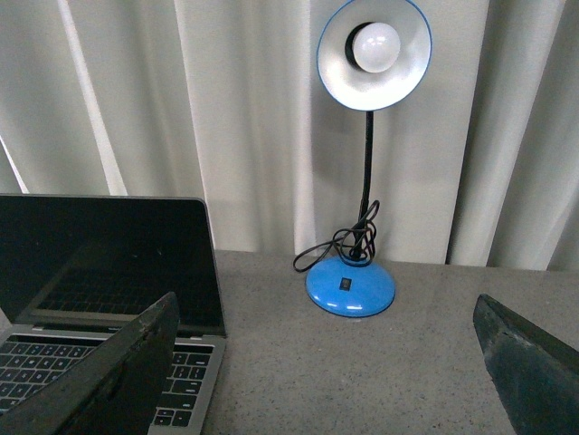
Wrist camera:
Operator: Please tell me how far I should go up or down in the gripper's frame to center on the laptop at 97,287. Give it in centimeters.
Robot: 22.8 cm down.
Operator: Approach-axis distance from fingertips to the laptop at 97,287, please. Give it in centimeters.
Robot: 27.2 cm.
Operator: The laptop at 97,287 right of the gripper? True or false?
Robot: False.
